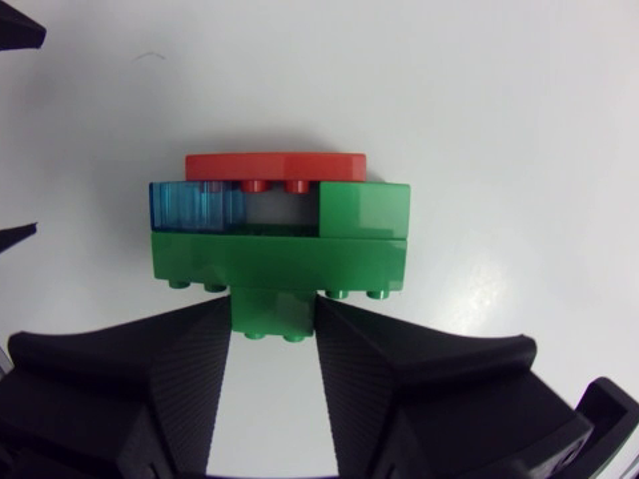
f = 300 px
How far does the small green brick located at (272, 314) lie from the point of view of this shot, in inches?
4.0
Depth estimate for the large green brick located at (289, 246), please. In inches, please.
3.8
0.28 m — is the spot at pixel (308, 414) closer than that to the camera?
yes
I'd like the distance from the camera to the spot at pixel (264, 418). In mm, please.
154
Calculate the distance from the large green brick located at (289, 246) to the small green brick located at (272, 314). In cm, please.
2.6
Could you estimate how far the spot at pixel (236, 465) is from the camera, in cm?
13.3
